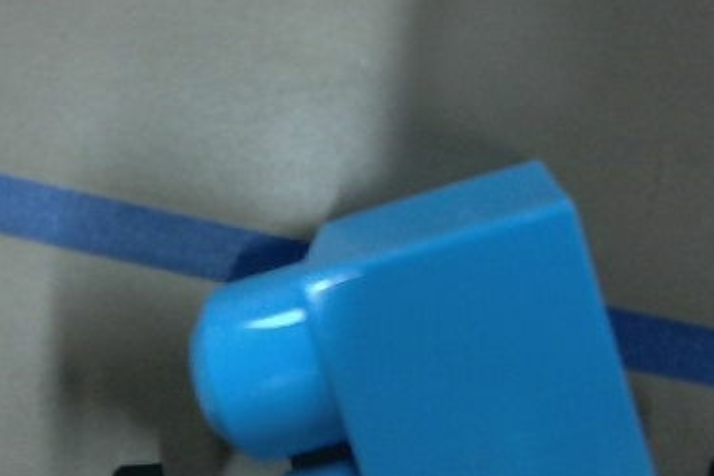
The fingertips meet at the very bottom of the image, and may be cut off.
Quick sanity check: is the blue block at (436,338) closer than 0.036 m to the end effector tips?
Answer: No
